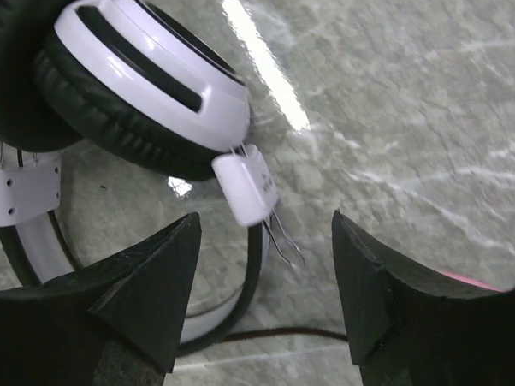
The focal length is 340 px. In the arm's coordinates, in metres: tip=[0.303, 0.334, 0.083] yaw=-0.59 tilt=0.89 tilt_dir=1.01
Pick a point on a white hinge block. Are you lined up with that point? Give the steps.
White hinge block: at (244, 185)
Spot straight below the gripper: (265, 218)
Offset right in the picture ~ -0.008 m
Offset up in the picture ~ 0.016 m
Picture right, in the arm's axes = (cos(yaw), sin(yaw)) = (cos(-0.59), sin(-0.59)) = (0.831, -0.556)
Picture up, in the arm's axes = (-sin(yaw), cos(yaw)) = (0.556, 0.831)
Move = offset right * picture right + offset up * picture up = -0.008 * (0.831, -0.556) + 0.016 * (0.556, 0.831) = (0.002, 0.018) m
Target = tip + move = (0.303, 0.334) + (0.002, 0.018) = (0.305, 0.352) m
Distance to move = sqrt(0.002**2 + 0.018**2) = 0.018 m
Lined up (within 0.02 m)? 0.018 < 0.02, so yes
